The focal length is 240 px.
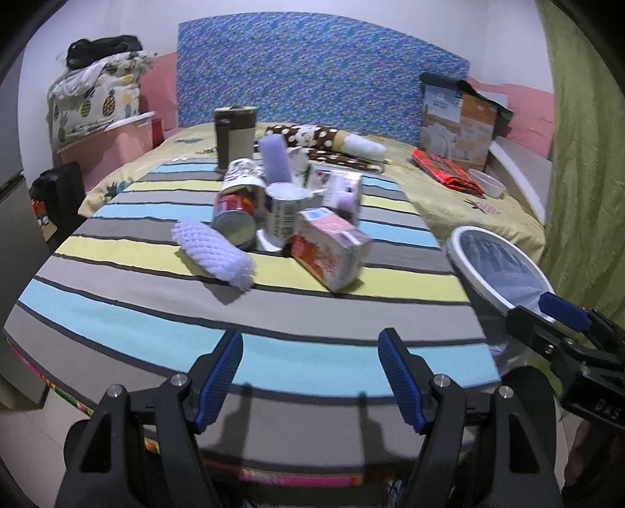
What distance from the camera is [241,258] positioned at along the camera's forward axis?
0.197 metres

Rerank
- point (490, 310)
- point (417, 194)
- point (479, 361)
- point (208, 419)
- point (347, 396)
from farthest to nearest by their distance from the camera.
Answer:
point (417, 194) → point (490, 310) → point (479, 361) → point (347, 396) → point (208, 419)

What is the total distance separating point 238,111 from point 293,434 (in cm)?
46.4

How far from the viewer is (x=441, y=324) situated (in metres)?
0.207

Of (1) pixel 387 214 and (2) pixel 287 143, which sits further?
(2) pixel 287 143

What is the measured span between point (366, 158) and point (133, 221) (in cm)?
74.8

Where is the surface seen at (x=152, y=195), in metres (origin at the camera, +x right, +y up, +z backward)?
(-0.280, 0.133, -0.351)

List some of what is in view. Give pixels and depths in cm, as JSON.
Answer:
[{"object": "striped cloth", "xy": [163, 332], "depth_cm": 16.7}, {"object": "lilac foam sleeve", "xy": [275, 156], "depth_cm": 25.5}, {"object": "pink carton", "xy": [332, 246], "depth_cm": 20.7}, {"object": "white can", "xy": [283, 213], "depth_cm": 24.6}, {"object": "red tin can", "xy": [234, 215], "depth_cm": 23.1}, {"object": "purple carton", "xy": [343, 194], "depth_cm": 25.1}]

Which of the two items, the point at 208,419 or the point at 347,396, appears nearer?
the point at 208,419

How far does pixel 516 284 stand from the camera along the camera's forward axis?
35.0cm

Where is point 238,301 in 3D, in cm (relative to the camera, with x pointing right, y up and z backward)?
(-6.2, -2.8, -20.4)

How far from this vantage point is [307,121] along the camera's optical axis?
4.293 ft

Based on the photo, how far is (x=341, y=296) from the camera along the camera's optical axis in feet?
0.733

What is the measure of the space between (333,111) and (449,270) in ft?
4.591

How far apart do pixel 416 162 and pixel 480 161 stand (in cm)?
53.0

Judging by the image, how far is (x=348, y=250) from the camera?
199 millimetres

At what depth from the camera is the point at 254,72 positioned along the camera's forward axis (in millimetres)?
1068

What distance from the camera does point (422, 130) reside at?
4.114 feet
